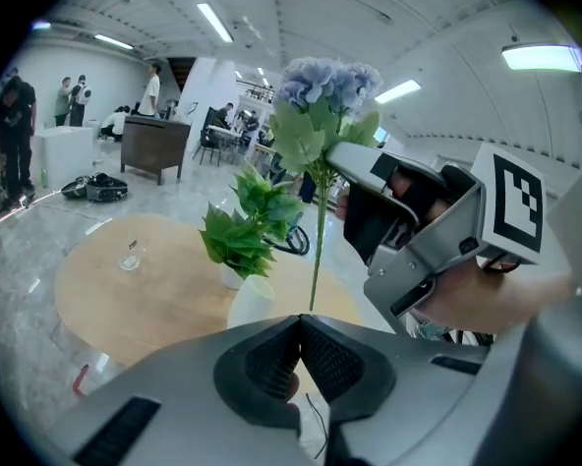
Which one is more distant from the lens: the leafy potted plant at (x=245, y=229) or the smooth white vase at (x=249, y=300)? Answer in a sentence. Answer: I'd go with the leafy potted plant.
Tell me the distance between the camera and the spot at pixel (x=394, y=309). Roughly is fine. Answer in a sentence. Answer: I'd estimate 9cm.
How far into the scene is the spot at pixel (x=288, y=151), counting from the camera? Roughly is fine. Answer in a sentence. Answer: The spot at pixel (x=288, y=151) sits about 15cm away.
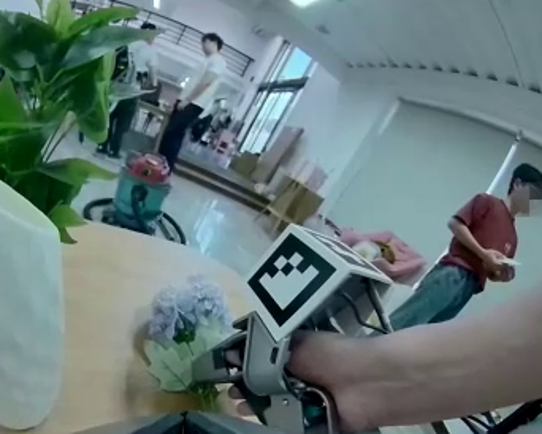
Which one is more distant from the lens: the spot at pixel (x=206, y=181) or the spot at pixel (x=384, y=418)? Answer in a sentence. Answer: I'd go with the spot at pixel (x=206, y=181).
Tell me the distance between the camera and the spot at pixel (x=41, y=135). Roughly is fine. Answer in a sentence. Answer: I'd estimate 14cm.
How far into the scene is the spot at pixel (x=282, y=323), counting from the camera? Roughly is fine. Answer in a sentence. Answer: The spot at pixel (x=282, y=323) sits about 15cm away.
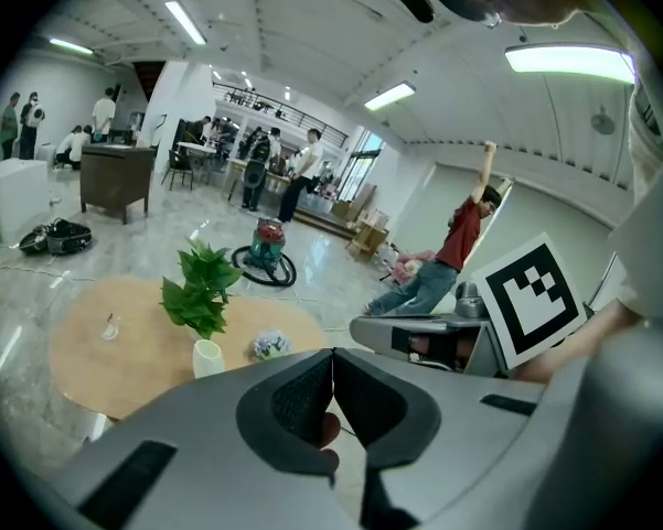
Which one is more distant from the lens: the vase at (x=207, y=358) or the spot at pixel (x=186, y=227)? Answer in a sentence. Answer: I'd go with the spot at pixel (x=186, y=227).
Tell me the distance between the camera and the spot at pixel (x=350, y=290). Roughly is fine. Answer in a sentence. Answer: I'd estimate 210cm.
How far into the scene is the spot at pixel (x=464, y=144), counting from the camera? Roughly is fine. Answer in a sentence. Answer: The spot at pixel (x=464, y=144) sits about 220cm away.
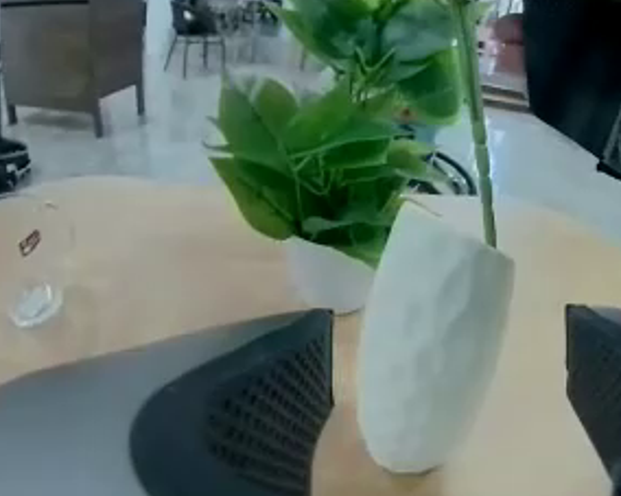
Which one is more distant from the lens: the spot at pixel (x=530, y=348) or the spot at pixel (x=184, y=38)? Answer in a sentence. Answer: I'd go with the spot at pixel (x=184, y=38).
Tell me the distance between the camera and the spot at pixel (x=512, y=210). Roughly is fine. Answer in a sentence. Answer: I'd estimate 54cm.
How far into the scene is the spot at pixel (x=178, y=226), counting from the camera? Roughly is fine. Answer in a sentence. Answer: The spot at pixel (x=178, y=226) sits about 50cm away.
